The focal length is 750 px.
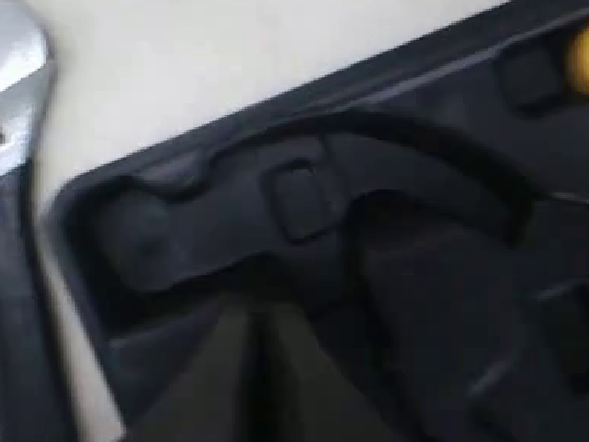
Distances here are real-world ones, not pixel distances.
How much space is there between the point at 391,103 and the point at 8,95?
4.13 inches

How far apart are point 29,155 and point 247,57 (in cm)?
6.8

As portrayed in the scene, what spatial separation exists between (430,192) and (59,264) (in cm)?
9.9

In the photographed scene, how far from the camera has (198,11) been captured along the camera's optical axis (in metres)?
0.215

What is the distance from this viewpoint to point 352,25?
0.722 ft

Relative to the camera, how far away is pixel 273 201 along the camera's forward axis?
0.201 m

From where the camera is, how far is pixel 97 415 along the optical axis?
216 mm

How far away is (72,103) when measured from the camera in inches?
8.38

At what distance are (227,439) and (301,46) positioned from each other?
159mm

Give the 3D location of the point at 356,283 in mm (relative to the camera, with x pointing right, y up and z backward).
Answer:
(16, -16, -199)

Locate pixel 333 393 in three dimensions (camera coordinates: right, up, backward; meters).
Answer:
(0.004, -0.020, -0.090)

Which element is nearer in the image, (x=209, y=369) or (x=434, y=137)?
(x=209, y=369)

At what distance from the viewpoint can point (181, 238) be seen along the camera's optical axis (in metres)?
0.200

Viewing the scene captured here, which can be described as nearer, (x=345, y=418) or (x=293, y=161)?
(x=345, y=418)

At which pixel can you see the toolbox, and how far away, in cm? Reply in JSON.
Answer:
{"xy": [213, 218], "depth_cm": 20.0}

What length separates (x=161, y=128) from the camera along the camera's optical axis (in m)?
0.216

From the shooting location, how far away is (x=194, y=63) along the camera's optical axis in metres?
0.216
